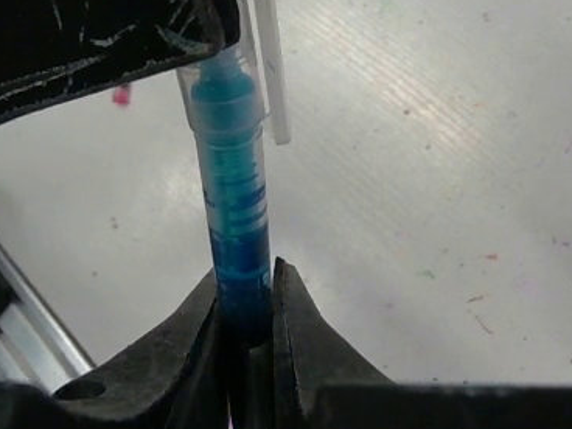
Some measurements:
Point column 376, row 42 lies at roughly 16 inches from the camera.
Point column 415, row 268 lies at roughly 15 inches from the camera.
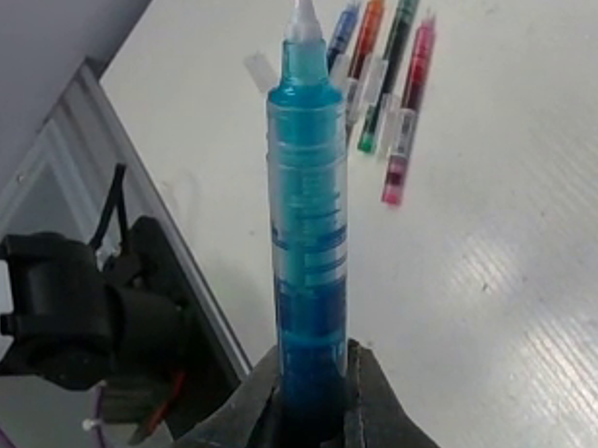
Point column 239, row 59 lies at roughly 23 inches from the camera.
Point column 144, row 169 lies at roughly 25 inches from the camera.
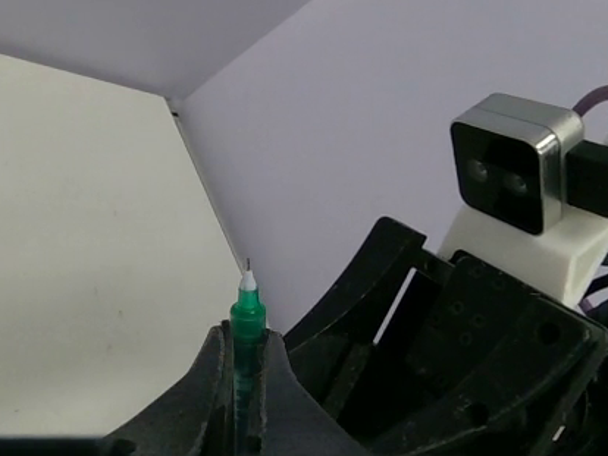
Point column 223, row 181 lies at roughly 37 inches from the camera.
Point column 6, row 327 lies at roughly 19 inches from the camera.
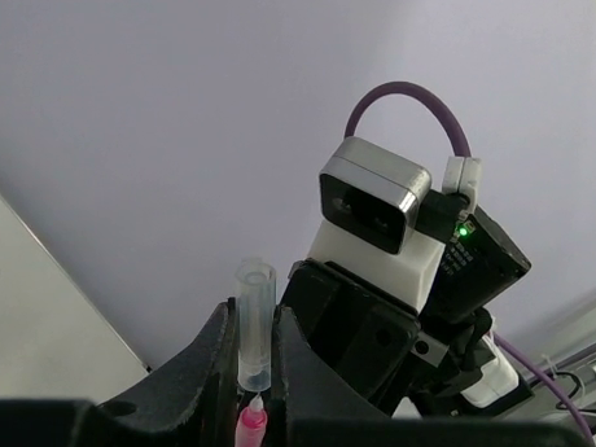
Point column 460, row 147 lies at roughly 9 inches from the camera.
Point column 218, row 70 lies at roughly 30 inches from the camera.
